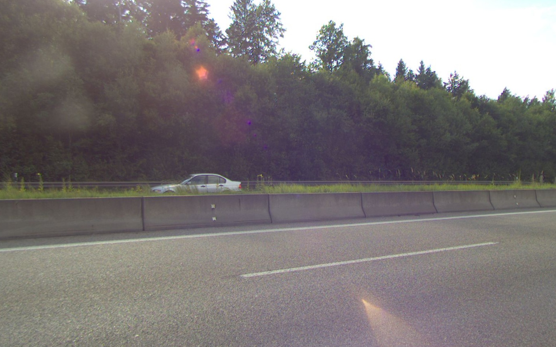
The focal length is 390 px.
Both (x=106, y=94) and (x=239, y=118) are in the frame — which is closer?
(x=106, y=94)

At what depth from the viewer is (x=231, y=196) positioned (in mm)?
10850

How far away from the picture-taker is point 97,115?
26.4 metres

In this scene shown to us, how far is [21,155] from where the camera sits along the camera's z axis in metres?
26.3

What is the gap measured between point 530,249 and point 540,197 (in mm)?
13283

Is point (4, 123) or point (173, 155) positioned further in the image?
point (173, 155)

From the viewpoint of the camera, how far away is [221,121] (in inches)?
1454

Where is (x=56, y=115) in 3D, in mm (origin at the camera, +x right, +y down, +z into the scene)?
(-15686, -3985, 27779)

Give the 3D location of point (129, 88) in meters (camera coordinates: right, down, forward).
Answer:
(-10.80, -5.93, 28.40)

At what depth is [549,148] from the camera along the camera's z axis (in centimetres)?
5790

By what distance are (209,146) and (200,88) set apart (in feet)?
18.3

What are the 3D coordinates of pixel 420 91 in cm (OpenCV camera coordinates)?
(1773, -979, 4819)

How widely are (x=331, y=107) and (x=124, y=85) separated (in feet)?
61.5

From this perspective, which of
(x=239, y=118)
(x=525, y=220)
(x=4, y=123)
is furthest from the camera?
(x=239, y=118)

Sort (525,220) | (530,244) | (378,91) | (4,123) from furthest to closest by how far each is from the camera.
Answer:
(378,91) → (4,123) → (525,220) → (530,244)

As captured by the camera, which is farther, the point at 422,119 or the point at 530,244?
the point at 422,119

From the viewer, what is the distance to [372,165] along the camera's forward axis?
135ft

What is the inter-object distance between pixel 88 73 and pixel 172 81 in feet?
19.8

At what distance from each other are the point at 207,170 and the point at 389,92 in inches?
957

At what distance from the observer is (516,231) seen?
9631 mm

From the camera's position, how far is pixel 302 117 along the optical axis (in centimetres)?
3829

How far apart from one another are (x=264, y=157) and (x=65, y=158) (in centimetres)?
1566

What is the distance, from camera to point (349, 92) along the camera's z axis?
136ft
